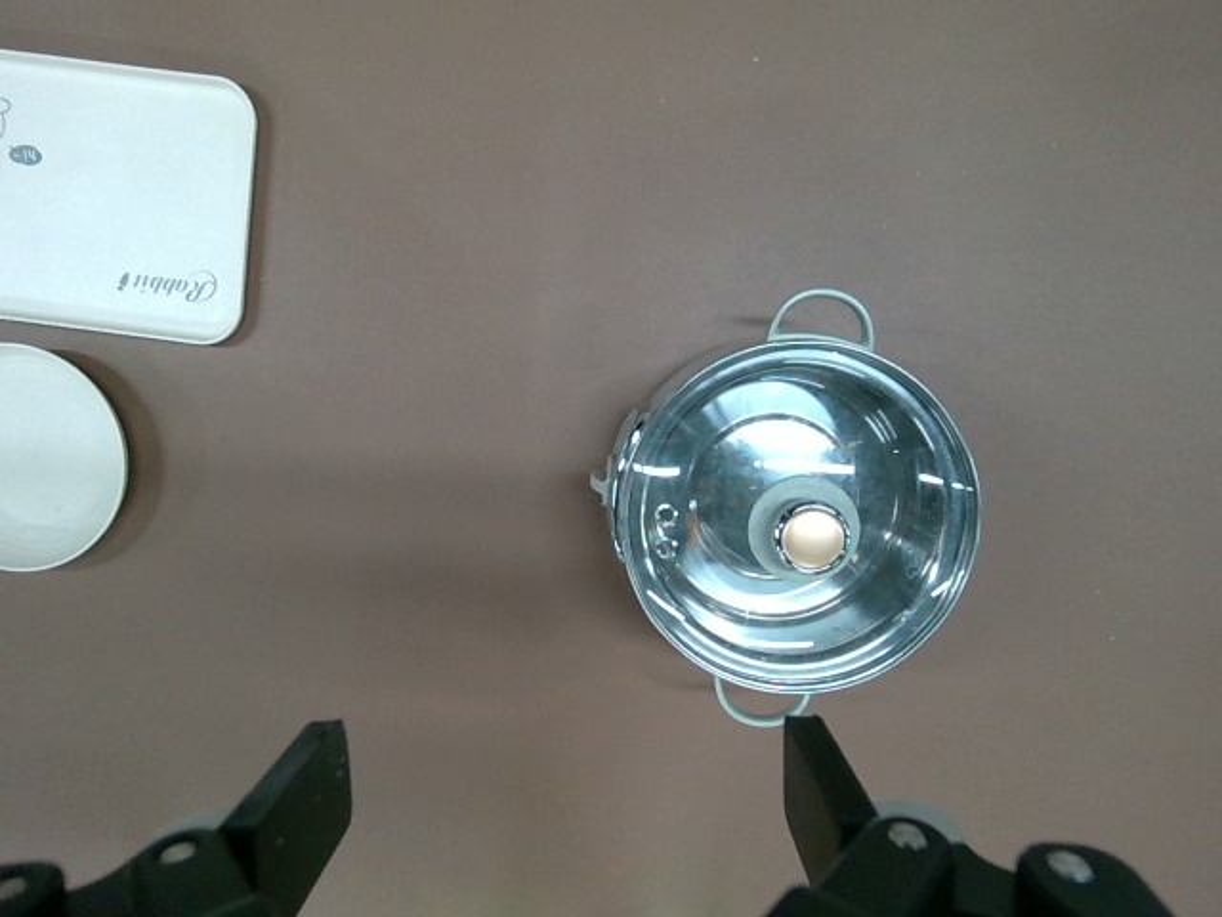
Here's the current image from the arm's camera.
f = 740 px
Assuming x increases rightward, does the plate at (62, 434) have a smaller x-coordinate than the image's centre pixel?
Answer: yes
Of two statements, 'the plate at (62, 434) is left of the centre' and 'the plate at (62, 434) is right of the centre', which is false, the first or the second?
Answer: the second
